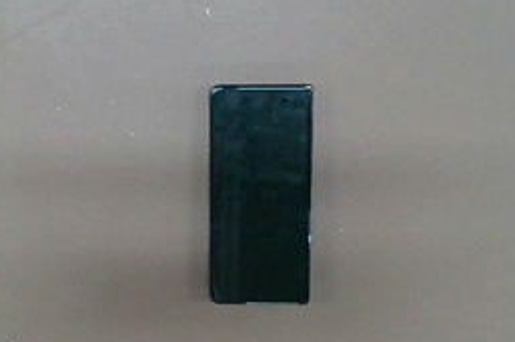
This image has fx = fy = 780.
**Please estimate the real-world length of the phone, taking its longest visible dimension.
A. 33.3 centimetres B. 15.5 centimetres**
B

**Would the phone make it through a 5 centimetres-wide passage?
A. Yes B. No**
B

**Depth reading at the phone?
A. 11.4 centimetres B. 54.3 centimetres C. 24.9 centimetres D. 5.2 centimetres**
B

